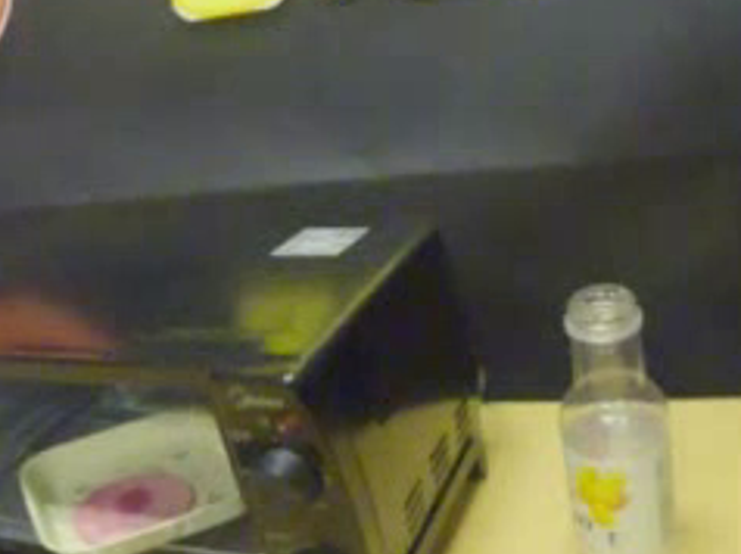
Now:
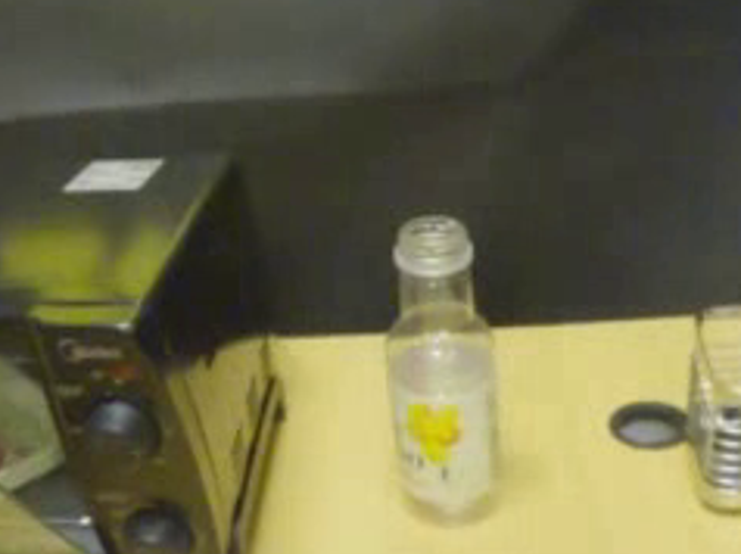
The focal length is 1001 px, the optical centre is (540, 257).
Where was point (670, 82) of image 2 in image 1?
out of view
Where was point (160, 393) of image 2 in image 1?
[322, 443]
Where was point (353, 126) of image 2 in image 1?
[588, 197]
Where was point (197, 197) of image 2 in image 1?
[390, 263]
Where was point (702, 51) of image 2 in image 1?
out of view
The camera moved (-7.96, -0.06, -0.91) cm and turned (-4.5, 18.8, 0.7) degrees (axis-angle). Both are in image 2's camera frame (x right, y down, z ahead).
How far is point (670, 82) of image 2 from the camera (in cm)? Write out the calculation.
Match in image 1: out of view, so can't triangulate
Estimated depth ~ 80.6 cm
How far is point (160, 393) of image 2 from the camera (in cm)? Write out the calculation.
Match in image 1: (322, 443)
Lens distortion: too large to triangulate
Estimated depth ~ 42.6 cm
